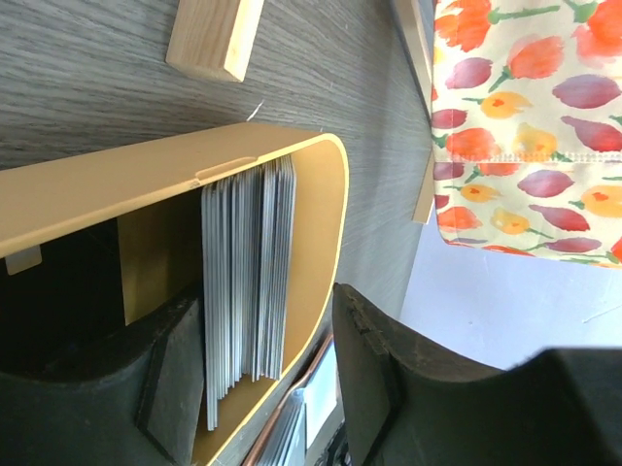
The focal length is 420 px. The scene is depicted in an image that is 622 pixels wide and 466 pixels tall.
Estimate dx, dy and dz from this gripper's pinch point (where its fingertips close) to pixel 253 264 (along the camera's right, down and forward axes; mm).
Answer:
(-7, -7, 3)

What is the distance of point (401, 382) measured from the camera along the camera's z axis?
0.066m

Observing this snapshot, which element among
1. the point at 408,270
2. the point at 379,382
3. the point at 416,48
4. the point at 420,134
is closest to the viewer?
the point at 379,382

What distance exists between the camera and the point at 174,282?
0.509 feet

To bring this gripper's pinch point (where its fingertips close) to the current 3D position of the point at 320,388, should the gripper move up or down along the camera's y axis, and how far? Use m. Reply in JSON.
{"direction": "down", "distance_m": 0.119}

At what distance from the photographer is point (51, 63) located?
0.098 m

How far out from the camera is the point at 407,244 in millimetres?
705

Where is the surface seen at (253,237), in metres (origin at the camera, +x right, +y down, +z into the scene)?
(-0.021, 0.002, 0.147)

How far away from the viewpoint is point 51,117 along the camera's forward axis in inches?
3.97

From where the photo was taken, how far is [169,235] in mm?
145

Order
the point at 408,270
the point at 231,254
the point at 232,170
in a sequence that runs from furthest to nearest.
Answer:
the point at 408,270, the point at 231,254, the point at 232,170

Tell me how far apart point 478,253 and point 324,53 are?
0.675 m

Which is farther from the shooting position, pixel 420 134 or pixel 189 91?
pixel 420 134

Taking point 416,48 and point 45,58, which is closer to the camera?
point 45,58

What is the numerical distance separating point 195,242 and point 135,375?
0.095m

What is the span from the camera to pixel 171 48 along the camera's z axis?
0.428ft

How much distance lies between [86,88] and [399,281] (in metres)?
0.677

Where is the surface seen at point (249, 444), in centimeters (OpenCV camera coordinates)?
(-4.2, 14.4, 28.2)

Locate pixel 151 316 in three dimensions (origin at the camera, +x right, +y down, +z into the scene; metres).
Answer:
(-0.040, 0.021, 0.101)

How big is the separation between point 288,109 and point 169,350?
158 millimetres

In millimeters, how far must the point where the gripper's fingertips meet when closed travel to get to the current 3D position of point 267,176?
39

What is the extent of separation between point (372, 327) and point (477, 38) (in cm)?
23.0

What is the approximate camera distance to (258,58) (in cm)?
17.9

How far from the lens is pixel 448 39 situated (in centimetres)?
26.1

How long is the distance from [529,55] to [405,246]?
1.497 feet

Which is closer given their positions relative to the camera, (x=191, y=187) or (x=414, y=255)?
(x=191, y=187)

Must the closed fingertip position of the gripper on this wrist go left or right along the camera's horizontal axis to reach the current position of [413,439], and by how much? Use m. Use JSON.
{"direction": "right", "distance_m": 0.029}
